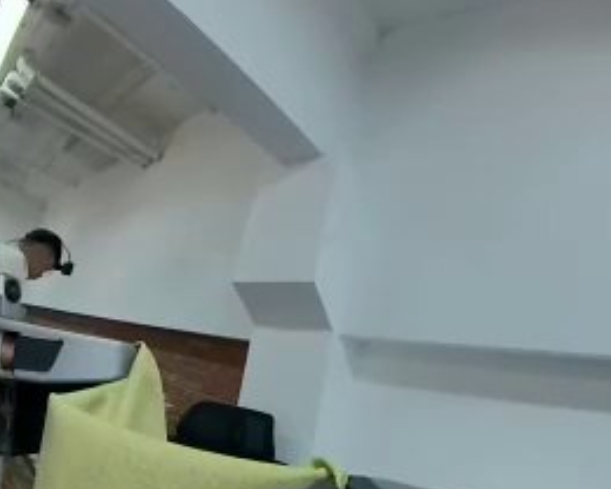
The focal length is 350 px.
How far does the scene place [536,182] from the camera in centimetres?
103.2

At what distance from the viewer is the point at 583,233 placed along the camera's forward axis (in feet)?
2.873

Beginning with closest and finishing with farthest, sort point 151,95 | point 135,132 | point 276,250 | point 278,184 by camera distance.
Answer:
point 276,250
point 278,184
point 151,95
point 135,132

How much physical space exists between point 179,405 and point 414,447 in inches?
55.52

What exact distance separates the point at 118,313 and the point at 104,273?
62.2 cm

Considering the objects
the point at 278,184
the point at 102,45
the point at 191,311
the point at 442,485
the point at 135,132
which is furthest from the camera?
the point at 135,132

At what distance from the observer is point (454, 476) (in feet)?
3.019

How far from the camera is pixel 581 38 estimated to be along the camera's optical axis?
3.752ft

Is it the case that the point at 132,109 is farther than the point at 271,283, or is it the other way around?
the point at 132,109

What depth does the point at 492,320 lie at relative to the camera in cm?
93.8

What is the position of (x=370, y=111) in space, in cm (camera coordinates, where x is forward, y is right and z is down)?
(164.6, 29.3, -63.3)

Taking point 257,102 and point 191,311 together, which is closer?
point 257,102

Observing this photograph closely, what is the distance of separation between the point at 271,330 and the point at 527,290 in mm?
961

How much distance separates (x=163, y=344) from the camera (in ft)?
7.189

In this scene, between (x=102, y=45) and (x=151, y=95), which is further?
(x=151, y=95)

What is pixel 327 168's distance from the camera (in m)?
1.369

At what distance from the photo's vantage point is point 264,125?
52.46 inches

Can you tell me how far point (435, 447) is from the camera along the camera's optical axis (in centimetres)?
99.9

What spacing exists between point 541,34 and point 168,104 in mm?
2774

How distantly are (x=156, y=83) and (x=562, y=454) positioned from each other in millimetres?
3389

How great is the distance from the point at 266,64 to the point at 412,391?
48.83 inches

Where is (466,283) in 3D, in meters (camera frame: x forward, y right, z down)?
(1.038, 0.505, 0.112)

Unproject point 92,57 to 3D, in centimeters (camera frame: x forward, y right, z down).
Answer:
(269.0, -176.9, -158.8)
